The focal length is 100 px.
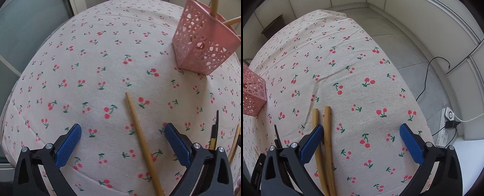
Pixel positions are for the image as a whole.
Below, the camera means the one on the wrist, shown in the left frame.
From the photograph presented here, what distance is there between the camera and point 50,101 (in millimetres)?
126

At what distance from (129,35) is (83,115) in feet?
0.508

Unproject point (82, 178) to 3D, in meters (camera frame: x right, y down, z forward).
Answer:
(-0.048, 0.099, 0.091)

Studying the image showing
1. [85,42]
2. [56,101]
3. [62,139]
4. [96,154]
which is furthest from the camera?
[85,42]

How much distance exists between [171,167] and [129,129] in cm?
7.4

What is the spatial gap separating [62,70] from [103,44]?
0.081 metres

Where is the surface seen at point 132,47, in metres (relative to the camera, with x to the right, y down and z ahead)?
(0.019, -0.083, 0.150)

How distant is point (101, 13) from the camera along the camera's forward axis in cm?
20.4

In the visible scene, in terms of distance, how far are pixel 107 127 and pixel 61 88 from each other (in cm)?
8.8

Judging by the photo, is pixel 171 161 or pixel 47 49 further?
pixel 47 49

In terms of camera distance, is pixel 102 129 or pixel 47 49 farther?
pixel 47 49

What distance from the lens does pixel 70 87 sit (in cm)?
13.1

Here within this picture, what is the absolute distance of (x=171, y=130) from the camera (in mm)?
92

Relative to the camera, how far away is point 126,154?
0.331 ft

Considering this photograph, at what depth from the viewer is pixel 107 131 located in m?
0.111

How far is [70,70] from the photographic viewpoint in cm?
14.1

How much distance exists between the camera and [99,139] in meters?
0.108
